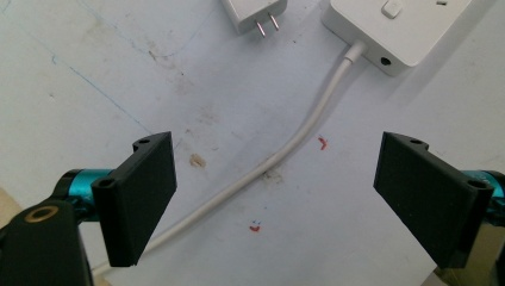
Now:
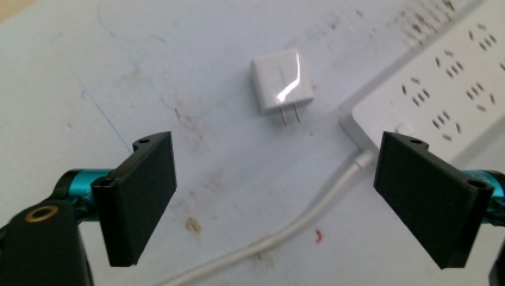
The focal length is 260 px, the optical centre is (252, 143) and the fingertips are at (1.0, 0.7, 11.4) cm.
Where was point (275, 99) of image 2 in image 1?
[247, 11]
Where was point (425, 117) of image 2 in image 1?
out of view
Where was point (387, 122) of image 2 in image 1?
[372, 3]
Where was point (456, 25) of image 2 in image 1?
out of view
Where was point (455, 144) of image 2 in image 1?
[451, 9]
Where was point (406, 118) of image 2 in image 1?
out of view
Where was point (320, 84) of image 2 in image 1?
out of view
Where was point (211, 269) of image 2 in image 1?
[224, 197]
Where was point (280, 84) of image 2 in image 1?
out of view
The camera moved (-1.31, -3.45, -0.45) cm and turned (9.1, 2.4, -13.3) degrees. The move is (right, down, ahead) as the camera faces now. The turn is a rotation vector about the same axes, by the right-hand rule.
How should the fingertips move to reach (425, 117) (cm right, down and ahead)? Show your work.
In image 1: out of view, so can't triangulate
Depth by eye ≈ 22.1 cm
Right of the camera ≈ 14.9 cm
Down from the camera ≈ -2.2 cm
Offset = (right, down, depth) - fingertips = (14.9, -2.2, 22.1) - (1.0, 0.7, 11.4) = (13.9, -2.9, 10.7) cm
Would closing now pinch that exact spot? no
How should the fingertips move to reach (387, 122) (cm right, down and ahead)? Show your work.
In image 1: (372, 3)
Lens distortion: small
Corrected for the turn = (372, 3) rotated by (-9.1, -2.4, 13.3) degrees = (374, 81)
Shift in y = 81 - 122 = -41 px
Pixels from centre = 81 - 143 = -62 px
Depth = (focal length × move down - pixels from centre × move ahead) / shift = (260 × (-3.45) - (-62) × (-0.45)) / (-41) = (-897 - 27.9) / (-41) = -924.9 / (-41) = 22.6 cm
Right of the camera = (x - centre x) × depth / focal length = (387 - 252) × 22.6 / 260 = 11.7 cm
Down from the camera = (y - centre y) × depth / focal length = (122 - 143) × 22.6 / 260 = -1.8 cm
Offset = (right, down, depth) - fingertips = (11.7, -1.8, 22.6) - (1.0, 0.7, 11.4) = (10.7, -2.5, 11.2) cm
Would closing now pinch that exact spot? no
